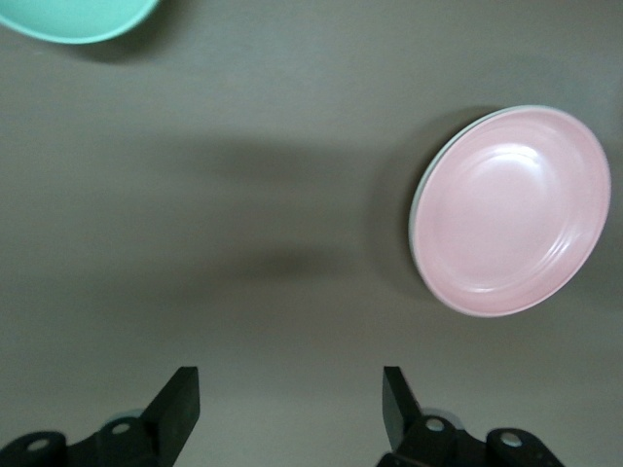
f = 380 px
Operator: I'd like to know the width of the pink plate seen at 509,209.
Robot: Approximately 20.0 centimetres.
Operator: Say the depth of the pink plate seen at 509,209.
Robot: Approximately 36.8 centimetres.
